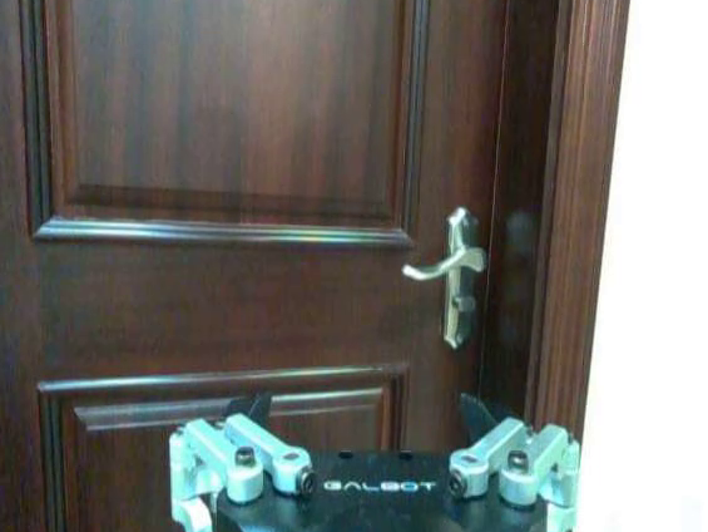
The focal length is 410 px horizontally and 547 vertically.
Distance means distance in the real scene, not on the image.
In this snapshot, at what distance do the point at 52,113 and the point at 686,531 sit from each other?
89.8 cm

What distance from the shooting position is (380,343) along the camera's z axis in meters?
0.537

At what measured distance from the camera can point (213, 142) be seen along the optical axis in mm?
463

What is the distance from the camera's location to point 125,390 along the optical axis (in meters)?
0.461

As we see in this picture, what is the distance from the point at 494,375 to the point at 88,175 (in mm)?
518

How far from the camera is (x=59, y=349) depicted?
1.437 ft

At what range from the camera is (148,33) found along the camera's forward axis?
0.434 metres

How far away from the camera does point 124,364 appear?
0.457 metres

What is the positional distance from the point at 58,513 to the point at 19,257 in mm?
222

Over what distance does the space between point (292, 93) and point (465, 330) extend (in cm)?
32.2

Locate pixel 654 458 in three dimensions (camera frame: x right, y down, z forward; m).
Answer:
(0.407, 0.196, 0.559)

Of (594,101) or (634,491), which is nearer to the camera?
(594,101)

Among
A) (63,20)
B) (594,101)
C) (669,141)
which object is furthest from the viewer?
(669,141)

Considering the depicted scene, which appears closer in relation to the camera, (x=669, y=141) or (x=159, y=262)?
(x=159, y=262)

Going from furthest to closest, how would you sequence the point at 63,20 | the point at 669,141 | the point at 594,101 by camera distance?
the point at 669,141
the point at 594,101
the point at 63,20

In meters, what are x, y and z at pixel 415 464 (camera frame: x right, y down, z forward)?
(0.020, 0.050, 0.137)

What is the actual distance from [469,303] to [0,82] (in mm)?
559

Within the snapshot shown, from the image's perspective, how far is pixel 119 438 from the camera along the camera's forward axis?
0.463m

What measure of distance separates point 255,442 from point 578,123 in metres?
0.459

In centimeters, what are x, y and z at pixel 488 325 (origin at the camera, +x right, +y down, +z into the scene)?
(18.0, 6.0, 55.5)

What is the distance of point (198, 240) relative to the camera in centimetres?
46.7

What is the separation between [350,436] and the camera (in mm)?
539
